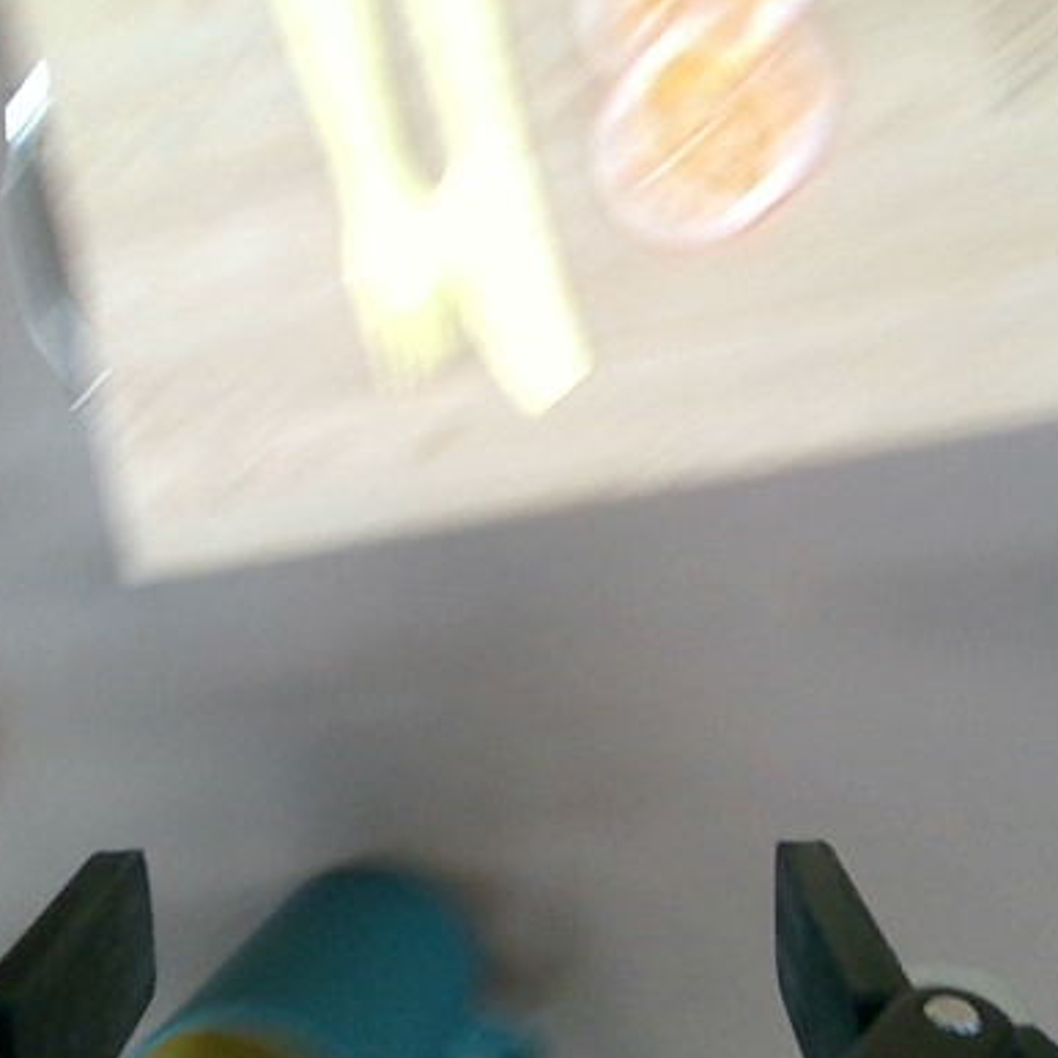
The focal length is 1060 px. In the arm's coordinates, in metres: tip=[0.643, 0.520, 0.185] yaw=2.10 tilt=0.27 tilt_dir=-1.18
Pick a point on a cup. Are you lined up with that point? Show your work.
Cup: at (330, 1029)
Going straight down, the gripper lands at: (644, 620)
Error right in the picture ≈ -0.073 m
Error up in the picture ≈ -0.097 m
Picture right, in the arm's axes = (cos(yaw), sin(yaw)) = (cos(2.10), sin(2.10)) = (-0.505, 0.863)
Picture up, in the arm's axes = (-sin(yaw), cos(yaw)) = (-0.863, -0.505)
Move = error right · picture right + error up · picture up = -0.073 · (-0.505, 0.863) + (-0.097) · (-0.863, -0.505) = (0.121, -0.014) m
Target = tip + move = (0.643, 0.520) + (0.121, -0.014) = (0.764, 0.506) m
Length of the move = √(0.121² + (-0.014)²) = 0.122 m
Lined up (within 0.02 m)? 0.122 ≥ 0.02, so no
